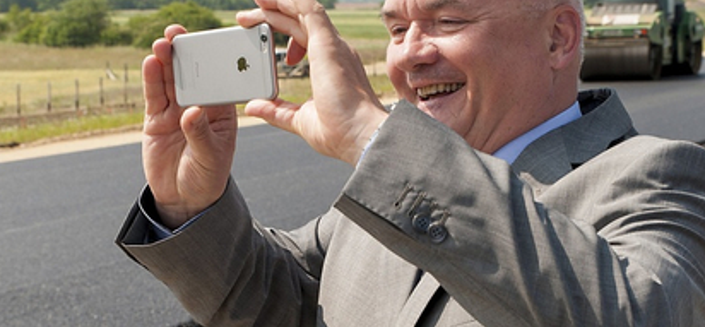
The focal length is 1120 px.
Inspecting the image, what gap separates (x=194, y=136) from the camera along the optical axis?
1839mm

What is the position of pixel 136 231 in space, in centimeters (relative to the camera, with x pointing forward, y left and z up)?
(193, 37, -12)

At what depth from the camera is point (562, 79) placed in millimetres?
1791

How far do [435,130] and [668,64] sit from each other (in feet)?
77.7

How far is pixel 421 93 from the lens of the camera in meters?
1.72

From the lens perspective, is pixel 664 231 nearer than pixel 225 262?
Yes

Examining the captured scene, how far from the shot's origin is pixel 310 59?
1.44 metres

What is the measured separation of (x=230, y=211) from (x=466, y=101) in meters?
0.48

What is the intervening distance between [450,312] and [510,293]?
29 centimetres

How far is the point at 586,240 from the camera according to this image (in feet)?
4.39

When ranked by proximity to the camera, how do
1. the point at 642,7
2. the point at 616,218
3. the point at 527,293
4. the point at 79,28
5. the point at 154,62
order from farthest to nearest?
the point at 79,28 → the point at 642,7 → the point at 154,62 → the point at 616,218 → the point at 527,293

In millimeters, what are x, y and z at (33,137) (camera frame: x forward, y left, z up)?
(16642, 4742, 382)

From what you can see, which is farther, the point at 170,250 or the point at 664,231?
the point at 170,250

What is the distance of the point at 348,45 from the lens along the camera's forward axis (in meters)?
1.47

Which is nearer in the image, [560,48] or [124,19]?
[560,48]

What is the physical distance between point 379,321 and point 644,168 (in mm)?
465

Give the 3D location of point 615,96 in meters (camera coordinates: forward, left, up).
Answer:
(1.84, -0.43, 0.11)

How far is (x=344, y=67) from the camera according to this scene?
4.71 feet

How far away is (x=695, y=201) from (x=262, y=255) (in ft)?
2.69

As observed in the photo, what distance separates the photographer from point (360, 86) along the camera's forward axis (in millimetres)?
1443

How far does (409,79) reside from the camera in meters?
1.71

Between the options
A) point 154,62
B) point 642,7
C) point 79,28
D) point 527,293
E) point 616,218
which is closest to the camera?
point 527,293

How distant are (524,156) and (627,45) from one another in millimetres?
20892
